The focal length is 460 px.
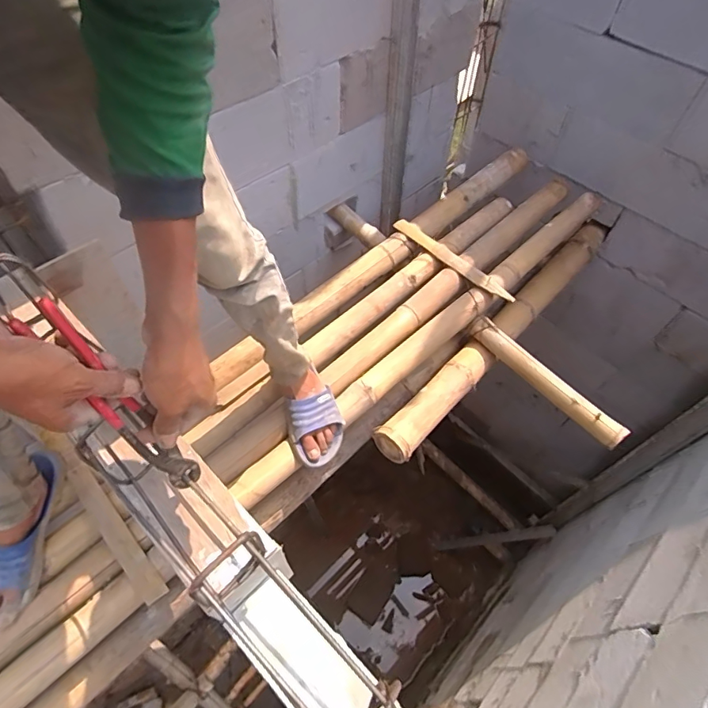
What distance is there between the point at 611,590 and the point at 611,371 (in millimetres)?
932

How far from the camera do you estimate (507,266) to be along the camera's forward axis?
125.3 centimetres

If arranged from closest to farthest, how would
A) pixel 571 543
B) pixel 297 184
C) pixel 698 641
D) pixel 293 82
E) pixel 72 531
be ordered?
1. pixel 698 641
2. pixel 72 531
3. pixel 293 82
4. pixel 297 184
5. pixel 571 543

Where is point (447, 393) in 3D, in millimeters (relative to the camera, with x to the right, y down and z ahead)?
(240, 103, 1181)

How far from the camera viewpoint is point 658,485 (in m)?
1.40

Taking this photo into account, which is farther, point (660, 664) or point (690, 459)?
point (690, 459)

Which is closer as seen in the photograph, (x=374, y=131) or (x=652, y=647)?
(x=652, y=647)

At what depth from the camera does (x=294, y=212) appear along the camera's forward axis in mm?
1364

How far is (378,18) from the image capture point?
44.52 inches

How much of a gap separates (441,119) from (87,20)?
4.933ft

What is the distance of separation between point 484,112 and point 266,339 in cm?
144.4

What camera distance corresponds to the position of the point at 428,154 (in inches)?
67.54

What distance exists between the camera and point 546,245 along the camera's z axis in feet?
4.30

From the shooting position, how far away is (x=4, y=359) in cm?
32.6

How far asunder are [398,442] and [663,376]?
115.9 centimetres

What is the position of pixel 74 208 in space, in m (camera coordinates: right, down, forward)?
(-0.534, -0.278, 0.878)

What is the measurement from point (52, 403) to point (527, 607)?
1970 mm

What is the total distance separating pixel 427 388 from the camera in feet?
3.88

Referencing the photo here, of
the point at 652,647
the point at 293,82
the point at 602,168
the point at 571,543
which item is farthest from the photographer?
the point at 571,543

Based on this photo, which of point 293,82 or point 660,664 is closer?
point 660,664

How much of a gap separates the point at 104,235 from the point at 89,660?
0.84 m

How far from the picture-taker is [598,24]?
1.25m

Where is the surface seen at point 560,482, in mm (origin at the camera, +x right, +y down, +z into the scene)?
(1039, 648, 2310)
